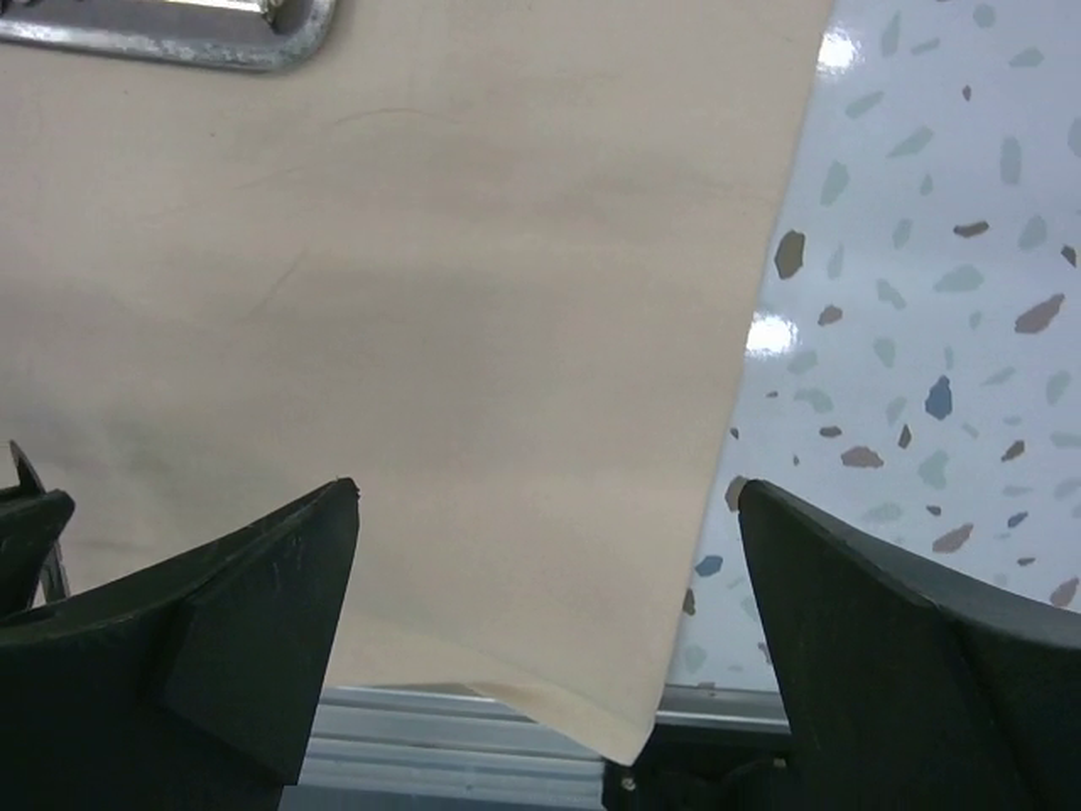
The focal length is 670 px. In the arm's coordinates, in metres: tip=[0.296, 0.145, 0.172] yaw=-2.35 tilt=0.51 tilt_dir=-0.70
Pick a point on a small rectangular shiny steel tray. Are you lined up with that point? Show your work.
Small rectangular shiny steel tray: at (230, 34)
Where the gripper would land: (568, 326)
Error right in the picture ≈ -0.132 m
Error up in the picture ≈ 0.116 m
Picture right, in the arm's axes = (cos(yaw), sin(yaw)) = (cos(-2.35), sin(-2.35)) = (-0.703, -0.711)
Picture up, in the arm's axes = (-sin(yaw), cos(yaw)) = (0.711, -0.703)
Move = error right × picture right + error up × picture up = -0.132 × (-0.703, -0.711) + 0.116 × (0.711, -0.703) = (0.175, 0.012) m
Goal = tip + move = (0.296, 0.145) + (0.175, 0.012) = (0.471, 0.157) m
Distance to move = √(0.175² + 0.012²) = 0.175 m
Lined up (within 0.02 m)? 0.175 ≥ 0.02, so no
